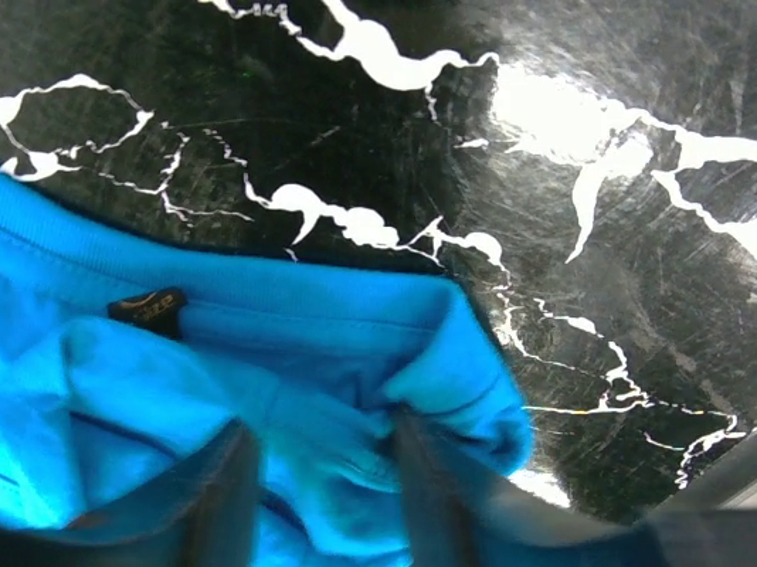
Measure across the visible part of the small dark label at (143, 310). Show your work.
Actual span ≈ 1.6 cm
Opposite edges: (108, 306), (178, 314)
Apparent span = √((178 − 108)² + (314 − 306)²) = 70 px
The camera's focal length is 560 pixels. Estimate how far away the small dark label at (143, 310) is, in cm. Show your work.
Depth = focal length × actual span / apparent span = 560 × 1.6 / 70 = 12.8 cm
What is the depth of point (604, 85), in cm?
10.2
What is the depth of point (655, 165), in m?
0.110
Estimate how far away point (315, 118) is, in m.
0.110
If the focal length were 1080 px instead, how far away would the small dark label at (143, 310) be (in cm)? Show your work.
Depth = focal length × actual span / apparent span = 1080 × 1.6 / 70 = 24.7 cm
